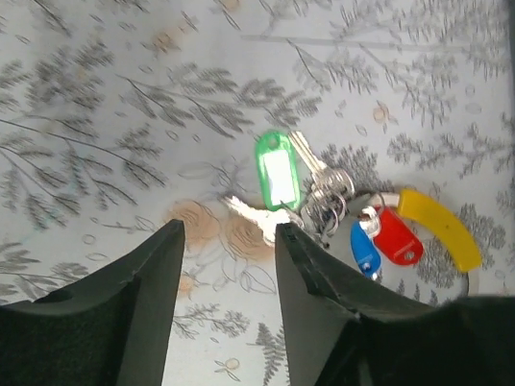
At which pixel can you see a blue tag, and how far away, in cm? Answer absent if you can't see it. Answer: column 364, row 251, 23.1 cm
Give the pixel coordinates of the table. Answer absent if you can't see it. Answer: column 72, row 94
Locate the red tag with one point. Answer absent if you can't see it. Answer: column 398, row 239
